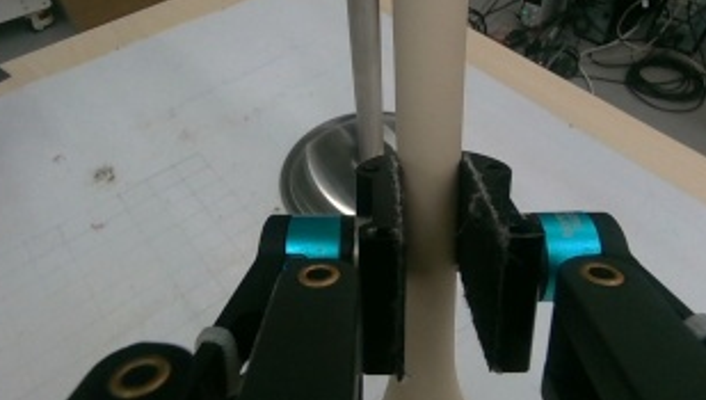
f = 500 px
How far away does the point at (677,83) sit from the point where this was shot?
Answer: about 1.43 m
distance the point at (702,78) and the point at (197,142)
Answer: about 1.56 m
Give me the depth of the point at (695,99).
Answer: about 1.38 m
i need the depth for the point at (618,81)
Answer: about 1.46 m
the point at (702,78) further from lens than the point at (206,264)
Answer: yes
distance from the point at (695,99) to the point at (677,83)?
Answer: about 0.08 m
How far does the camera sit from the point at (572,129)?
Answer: about 0.42 m
